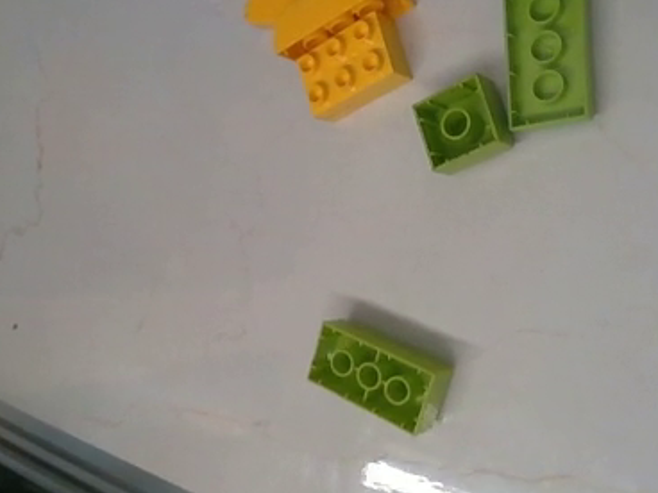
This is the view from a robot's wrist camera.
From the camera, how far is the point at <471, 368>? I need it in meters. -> 0.326 m
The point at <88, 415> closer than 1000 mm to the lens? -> yes
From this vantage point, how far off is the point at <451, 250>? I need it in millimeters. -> 332 mm
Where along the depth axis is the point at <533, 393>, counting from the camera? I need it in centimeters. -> 31.0 cm
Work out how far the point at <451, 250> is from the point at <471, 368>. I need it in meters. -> 0.055 m
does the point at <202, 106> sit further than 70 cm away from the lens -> no
